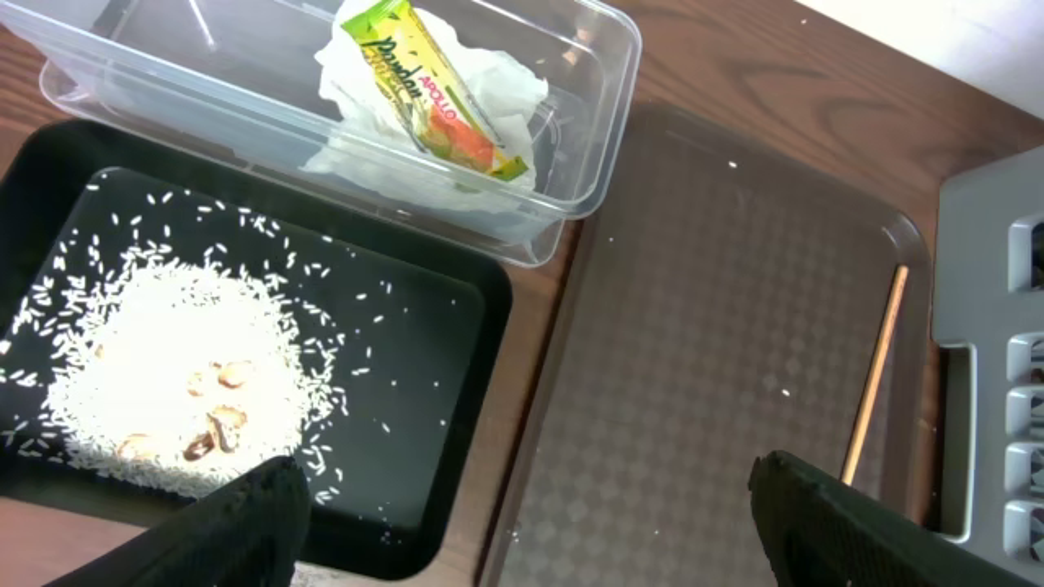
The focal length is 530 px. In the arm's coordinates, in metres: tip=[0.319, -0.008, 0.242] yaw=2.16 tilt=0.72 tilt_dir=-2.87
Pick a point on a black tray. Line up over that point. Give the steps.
Black tray: at (376, 535)
Where the gripper would land: (417, 432)
Offset right in the image ≈ -0.021 m
Offset up in the image ≈ -0.060 m
Image right, in the arm's axes = (cos(yaw), sin(yaw)) = (cos(2.16), sin(2.16)) = (-0.556, 0.831)
Image up, in the arm's axes = (-sin(yaw), cos(yaw)) = (-0.831, -0.556)
Move = offset right * image right + offset up * image up = -0.021 * (-0.556, 0.831) + (-0.060) * (-0.831, -0.556) = (0.062, 0.016) m
Goal = tip + move = (0.319, -0.008) + (0.062, 0.016) = (0.381, 0.008) m
Distance to move = sqrt(0.062^2 + 0.016^2) = 0.064 m
Lined up already (within 0.02 m)? 0.064 >= 0.02, so no
